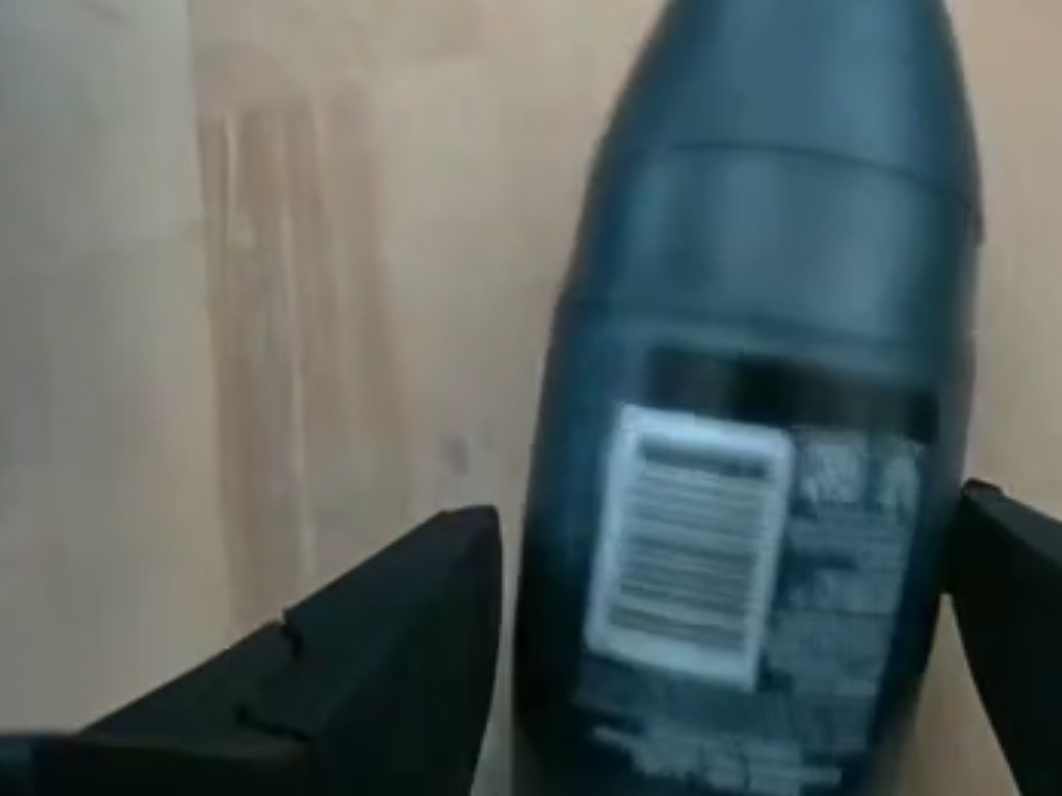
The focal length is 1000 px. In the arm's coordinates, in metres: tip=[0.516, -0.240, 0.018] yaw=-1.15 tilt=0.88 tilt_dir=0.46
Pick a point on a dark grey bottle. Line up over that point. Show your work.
Dark grey bottle: pixel (791, 252)
Spot straight below the gripper: (720, 527)
Error right in the picture: about 0.007 m
Error up in the picture: about 0.016 m
Picture right, in the arm's axes = (cos(yaw), sin(yaw)) = (cos(-1.15), sin(-1.15)) = (0.408, -0.913)
Picture up, in the arm's axes = (-sin(yaw), cos(yaw)) = (0.913, 0.408)
Move = error right * picture right + error up * picture up = 0.007 * (0.408, -0.913) + 0.016 * (0.913, 0.408) = (0.017, 0.000) m
Target = tip + move = (0.516, -0.240) + (0.017, 0.000) = (0.533, -0.240) m
Distance to move = sqrt(0.017^2 + 0.000^2) = 0.017 m
Lined up before moving (within 0.02 m)? 0.017 < 0.02, so yes
